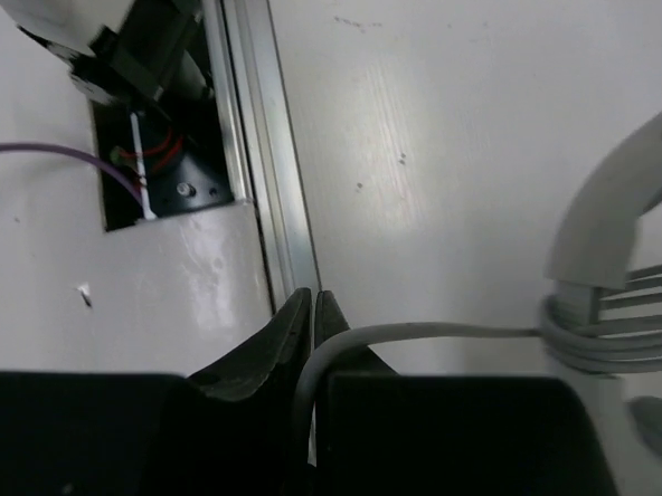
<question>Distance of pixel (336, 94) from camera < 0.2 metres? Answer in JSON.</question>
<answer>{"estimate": false}</answer>
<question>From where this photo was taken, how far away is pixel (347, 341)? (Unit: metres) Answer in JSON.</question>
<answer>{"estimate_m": 0.096}</answer>
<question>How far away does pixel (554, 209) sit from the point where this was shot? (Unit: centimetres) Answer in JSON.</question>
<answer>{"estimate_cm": 34.0}</answer>
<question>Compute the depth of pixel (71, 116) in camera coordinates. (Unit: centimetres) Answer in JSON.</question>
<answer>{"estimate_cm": 37.6}</answer>
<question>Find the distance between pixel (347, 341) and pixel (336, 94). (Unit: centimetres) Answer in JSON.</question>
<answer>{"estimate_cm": 30.4}</answer>
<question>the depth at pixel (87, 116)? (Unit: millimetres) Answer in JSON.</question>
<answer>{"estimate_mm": 374}</answer>
